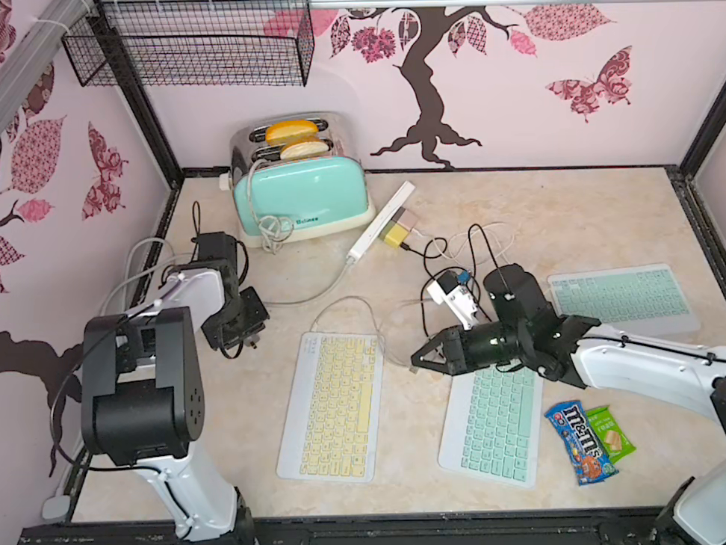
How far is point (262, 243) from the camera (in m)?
1.03
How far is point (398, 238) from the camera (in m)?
1.09
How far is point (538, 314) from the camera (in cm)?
69.3
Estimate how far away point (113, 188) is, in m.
1.04
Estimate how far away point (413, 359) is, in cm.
80.6
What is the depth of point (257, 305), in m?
0.89
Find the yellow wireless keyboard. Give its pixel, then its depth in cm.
(331, 428), 87.0 cm
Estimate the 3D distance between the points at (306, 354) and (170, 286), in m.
0.36
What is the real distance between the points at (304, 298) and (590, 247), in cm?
58.3
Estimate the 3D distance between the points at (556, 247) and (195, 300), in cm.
72.8
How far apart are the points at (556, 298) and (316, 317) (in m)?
0.45
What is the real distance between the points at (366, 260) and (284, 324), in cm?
19.7
